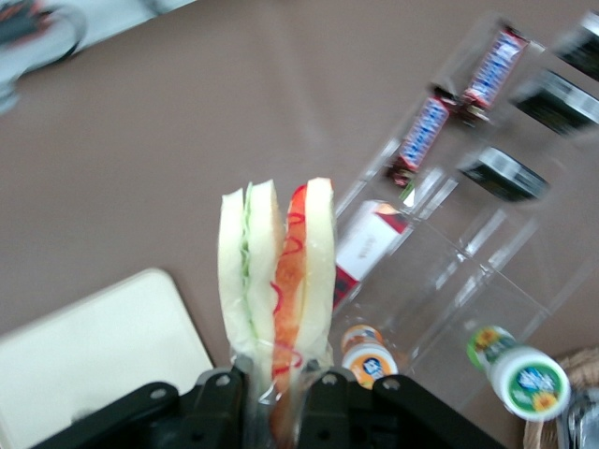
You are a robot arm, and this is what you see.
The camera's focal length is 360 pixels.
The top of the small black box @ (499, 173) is 145 millimetres above the table.
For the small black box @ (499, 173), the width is 44 millimetres.
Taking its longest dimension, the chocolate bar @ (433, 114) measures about 118 millimetres.
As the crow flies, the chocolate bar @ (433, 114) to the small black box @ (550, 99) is 131 millimetres.
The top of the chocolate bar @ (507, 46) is 49 millimetres above the table.
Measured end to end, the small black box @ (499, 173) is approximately 76 millimetres.
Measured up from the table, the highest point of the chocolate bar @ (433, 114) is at 51 millimetres.
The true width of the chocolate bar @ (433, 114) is 35 millimetres.
